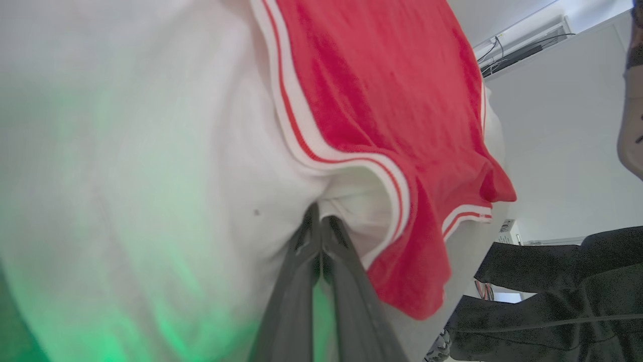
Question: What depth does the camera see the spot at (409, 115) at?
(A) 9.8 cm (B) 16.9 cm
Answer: (B)

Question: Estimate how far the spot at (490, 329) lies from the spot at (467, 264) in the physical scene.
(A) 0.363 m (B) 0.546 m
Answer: (B)

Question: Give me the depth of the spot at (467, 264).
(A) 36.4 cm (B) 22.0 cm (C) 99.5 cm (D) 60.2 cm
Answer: (B)

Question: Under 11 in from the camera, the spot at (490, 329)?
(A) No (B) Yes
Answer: (A)

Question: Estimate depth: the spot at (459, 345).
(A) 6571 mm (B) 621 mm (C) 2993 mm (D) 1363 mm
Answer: (B)

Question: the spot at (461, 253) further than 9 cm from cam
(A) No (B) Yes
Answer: (B)

